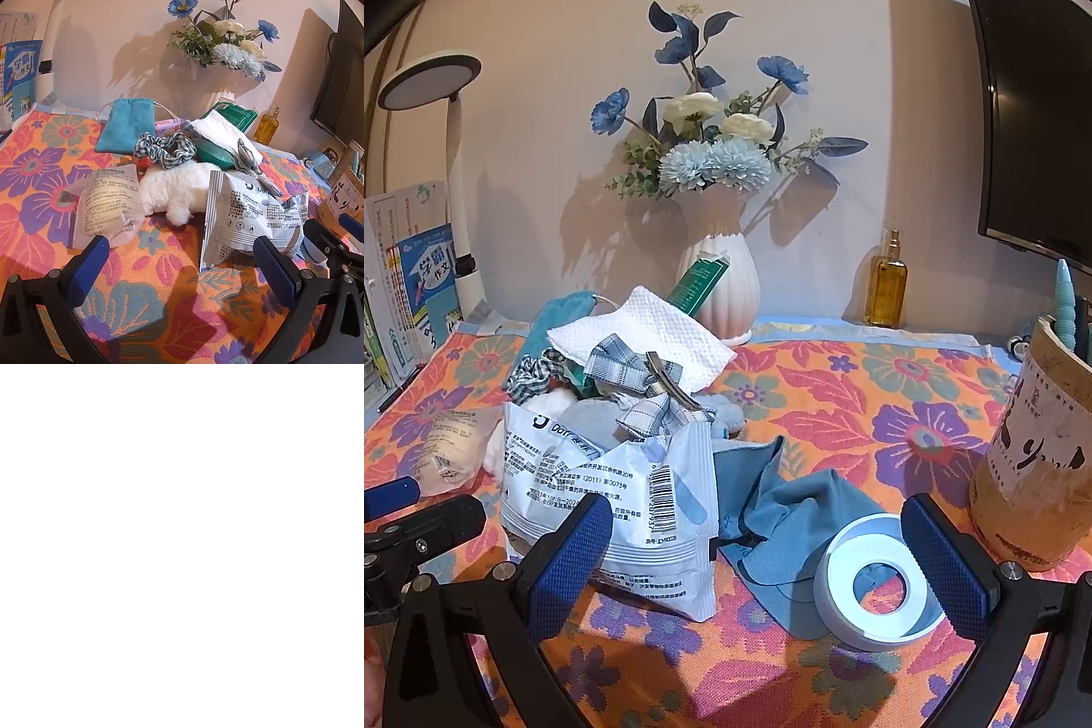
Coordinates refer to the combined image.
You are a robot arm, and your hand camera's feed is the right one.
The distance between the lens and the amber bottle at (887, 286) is 40 centimeters.
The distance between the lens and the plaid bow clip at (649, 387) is 19 centimeters.
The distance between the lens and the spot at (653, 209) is 42 centimeters.
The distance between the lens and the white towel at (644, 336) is 25 centimeters.
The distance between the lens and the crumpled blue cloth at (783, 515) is 17 centimeters.
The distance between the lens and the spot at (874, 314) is 43 centimeters.
